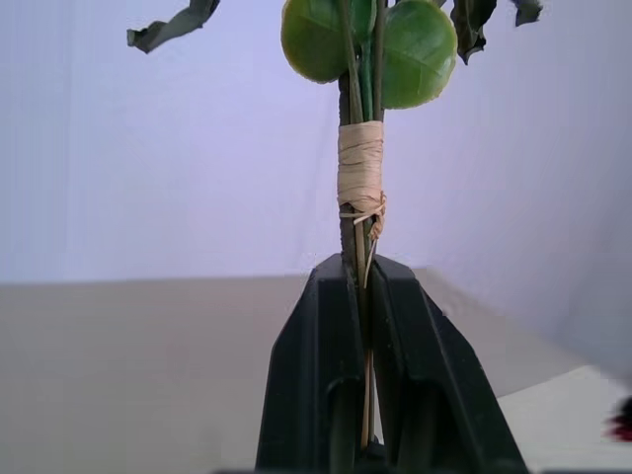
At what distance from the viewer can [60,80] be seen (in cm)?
44.3

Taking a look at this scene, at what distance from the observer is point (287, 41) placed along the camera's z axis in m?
0.10

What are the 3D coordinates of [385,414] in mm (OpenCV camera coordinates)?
(13, 32, 72)

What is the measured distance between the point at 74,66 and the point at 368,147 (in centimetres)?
49.2

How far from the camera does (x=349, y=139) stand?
3.73 inches

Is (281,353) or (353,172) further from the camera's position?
(353,172)

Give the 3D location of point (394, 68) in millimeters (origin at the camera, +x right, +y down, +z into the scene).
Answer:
(19, -43, 97)

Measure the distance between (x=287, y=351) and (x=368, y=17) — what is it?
0.266ft

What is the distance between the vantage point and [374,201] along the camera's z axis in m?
0.09

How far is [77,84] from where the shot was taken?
1.485 feet

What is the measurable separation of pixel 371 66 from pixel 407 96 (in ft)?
0.04

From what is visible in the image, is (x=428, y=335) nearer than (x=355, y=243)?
Yes

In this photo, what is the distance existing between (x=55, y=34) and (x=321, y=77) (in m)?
0.47

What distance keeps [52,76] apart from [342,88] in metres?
0.48

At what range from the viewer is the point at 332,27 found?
9.7 cm

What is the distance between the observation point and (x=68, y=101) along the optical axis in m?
0.45

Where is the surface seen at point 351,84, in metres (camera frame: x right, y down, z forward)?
(0.008, -0.038, 0.096)

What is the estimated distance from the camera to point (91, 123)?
0.47 meters

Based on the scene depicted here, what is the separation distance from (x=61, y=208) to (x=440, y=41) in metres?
0.53

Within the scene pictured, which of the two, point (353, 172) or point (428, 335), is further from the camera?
point (353, 172)

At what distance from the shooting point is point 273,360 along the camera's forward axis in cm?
6.5
